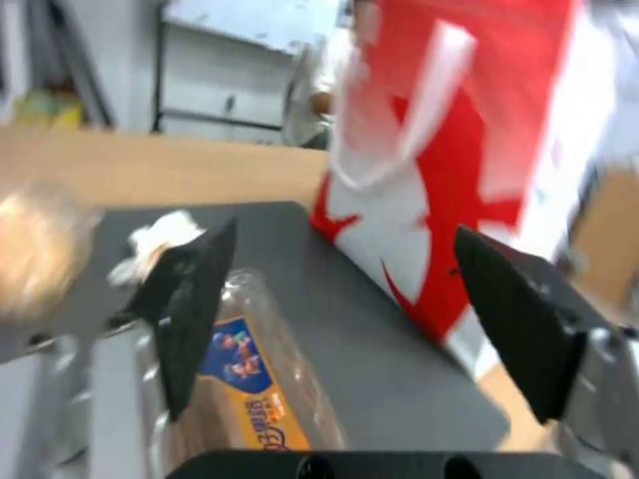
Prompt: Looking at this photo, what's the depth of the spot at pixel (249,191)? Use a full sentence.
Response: The spot at pixel (249,191) has a depth from the camera of 548 millimeters.

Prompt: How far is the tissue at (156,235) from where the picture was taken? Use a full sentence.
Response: The estimated depth of the tissue at (156,235) from the camera is 334 millimeters.

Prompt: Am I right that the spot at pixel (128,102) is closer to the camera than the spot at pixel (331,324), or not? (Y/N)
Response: N

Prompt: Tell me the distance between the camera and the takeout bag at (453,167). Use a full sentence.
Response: The distance from the camera to the takeout bag at (453,167) is 288 millimeters.

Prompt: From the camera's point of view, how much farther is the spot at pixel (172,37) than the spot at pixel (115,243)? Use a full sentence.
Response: The offset in depth of the spot at pixel (172,37) relative to the spot at pixel (115,243) is 2117 millimeters.

